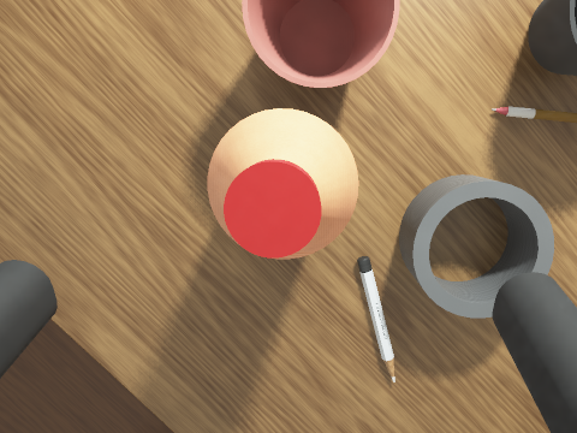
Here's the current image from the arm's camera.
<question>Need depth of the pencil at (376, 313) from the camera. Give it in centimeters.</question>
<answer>It's roughly 36.0 centimeters from the lens.</answer>
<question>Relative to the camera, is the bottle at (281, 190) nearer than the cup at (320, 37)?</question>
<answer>yes</answer>
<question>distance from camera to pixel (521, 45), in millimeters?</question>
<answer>Roughly 328 millimeters from the viewpoint.</answer>
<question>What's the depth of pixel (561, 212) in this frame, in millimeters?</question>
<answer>349 millimeters from the camera.</answer>
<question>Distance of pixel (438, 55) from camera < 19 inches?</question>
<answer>yes</answer>
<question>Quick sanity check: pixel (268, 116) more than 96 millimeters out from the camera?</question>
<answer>yes</answer>
